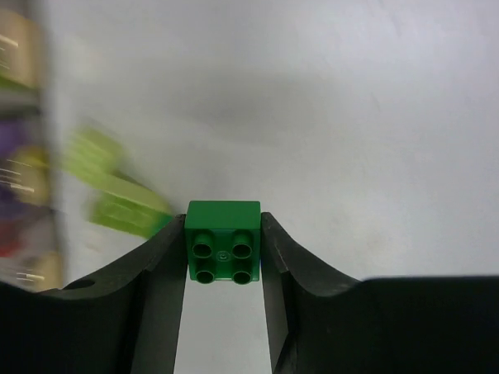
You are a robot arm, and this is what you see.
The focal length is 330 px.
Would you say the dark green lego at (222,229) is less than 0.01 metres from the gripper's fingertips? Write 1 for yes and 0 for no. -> 0
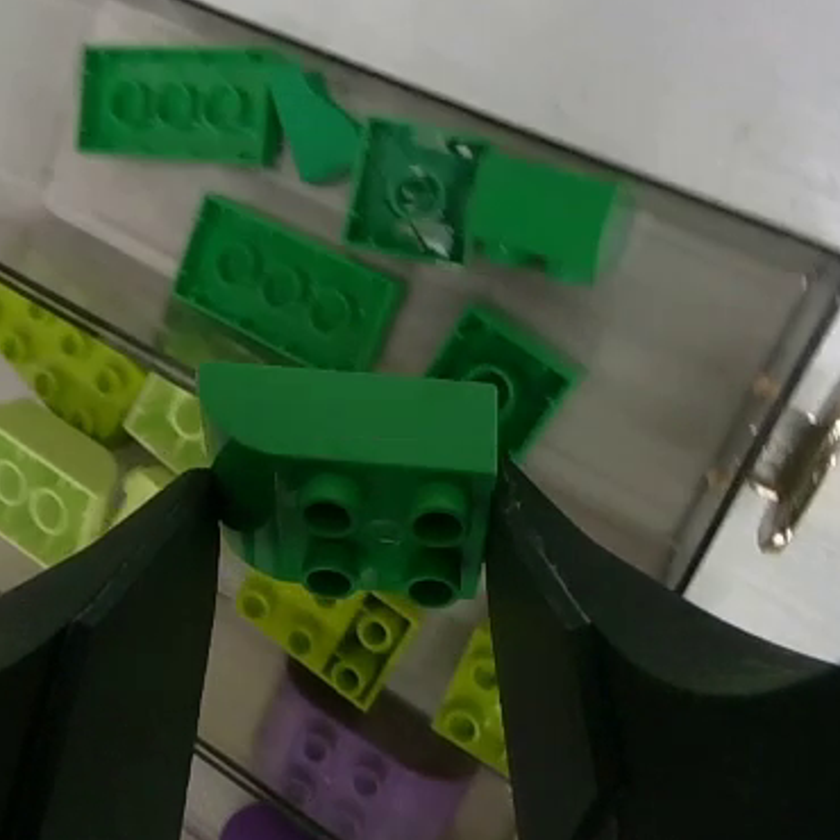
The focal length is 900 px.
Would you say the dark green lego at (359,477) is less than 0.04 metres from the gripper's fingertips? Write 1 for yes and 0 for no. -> 1
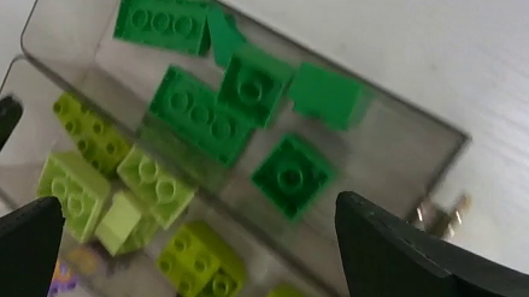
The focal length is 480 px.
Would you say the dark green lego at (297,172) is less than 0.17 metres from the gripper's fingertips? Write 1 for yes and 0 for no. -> 1
